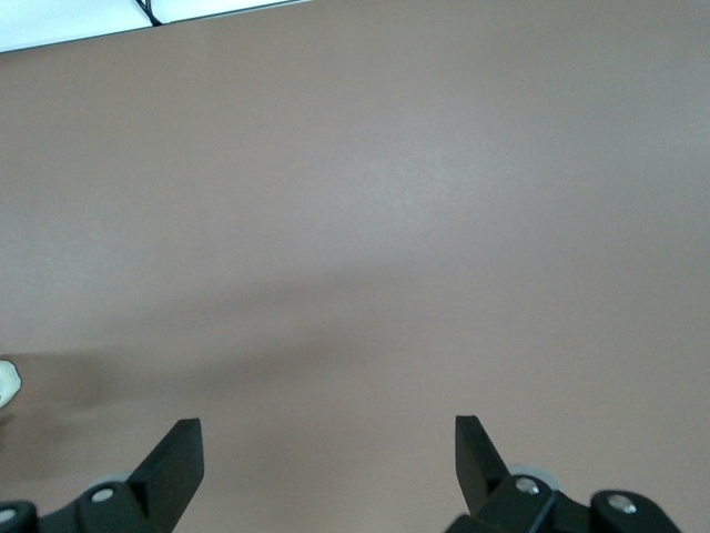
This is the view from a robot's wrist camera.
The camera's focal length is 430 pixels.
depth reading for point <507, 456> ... 64.1 centimetres
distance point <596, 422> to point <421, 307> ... 32.1 centimetres
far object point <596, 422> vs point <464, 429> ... Point <596, 422>
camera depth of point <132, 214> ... 60.3 centimetres
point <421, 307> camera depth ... 62.0 centimetres
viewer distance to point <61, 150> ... 59.4 centimetres
